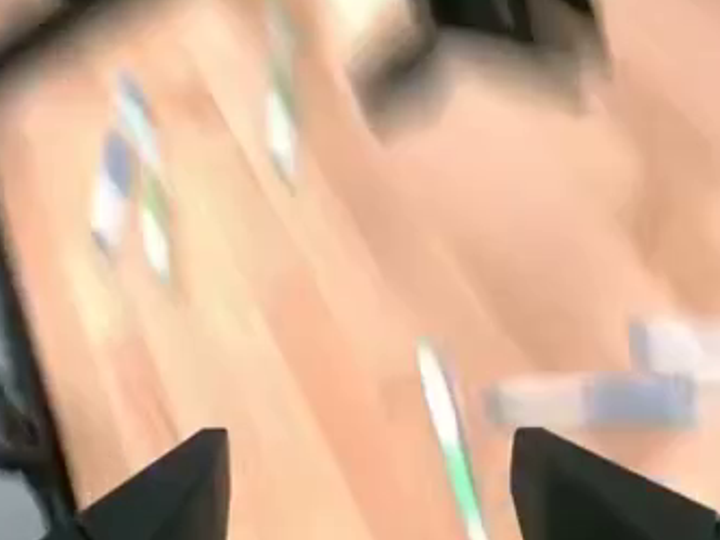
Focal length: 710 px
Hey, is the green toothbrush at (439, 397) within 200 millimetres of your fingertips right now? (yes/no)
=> no
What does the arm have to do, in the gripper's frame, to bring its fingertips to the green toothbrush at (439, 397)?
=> 71 millimetres right / 142 millimetres down / 320 millimetres forward
